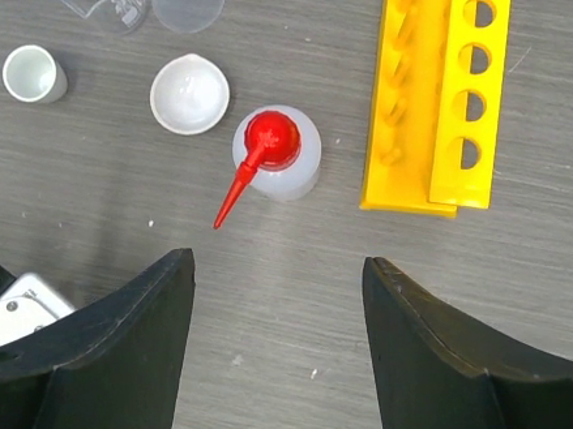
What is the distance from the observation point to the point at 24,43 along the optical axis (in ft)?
1.47

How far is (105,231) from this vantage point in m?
0.44

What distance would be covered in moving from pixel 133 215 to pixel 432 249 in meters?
0.25

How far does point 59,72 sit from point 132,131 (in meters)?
0.07

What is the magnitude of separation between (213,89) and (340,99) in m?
0.11

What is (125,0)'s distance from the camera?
398mm

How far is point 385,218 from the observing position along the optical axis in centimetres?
42.4

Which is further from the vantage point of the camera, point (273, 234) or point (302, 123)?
point (273, 234)

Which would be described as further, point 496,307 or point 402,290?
point 496,307

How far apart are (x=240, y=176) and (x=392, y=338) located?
0.19 m

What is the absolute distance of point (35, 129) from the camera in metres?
0.44

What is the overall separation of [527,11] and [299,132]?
0.25 meters

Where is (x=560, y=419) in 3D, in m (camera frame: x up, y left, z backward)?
(-0.019, -0.026, -0.048)

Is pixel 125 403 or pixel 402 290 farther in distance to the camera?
pixel 402 290

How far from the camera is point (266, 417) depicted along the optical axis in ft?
1.40

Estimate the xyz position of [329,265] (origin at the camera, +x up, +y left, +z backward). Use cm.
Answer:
(-4.2, -3.6, -42.6)

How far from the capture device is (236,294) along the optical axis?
0.43 meters

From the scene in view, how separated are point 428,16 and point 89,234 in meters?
0.34

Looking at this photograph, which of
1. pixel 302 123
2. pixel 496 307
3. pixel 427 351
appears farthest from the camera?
pixel 496 307

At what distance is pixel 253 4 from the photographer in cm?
43.6

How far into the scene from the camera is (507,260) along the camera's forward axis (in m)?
0.42

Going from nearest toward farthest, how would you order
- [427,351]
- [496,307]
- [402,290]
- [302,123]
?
[427,351]
[402,290]
[302,123]
[496,307]

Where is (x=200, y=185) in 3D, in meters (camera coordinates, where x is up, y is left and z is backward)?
(0.025, 0.073, -0.434)
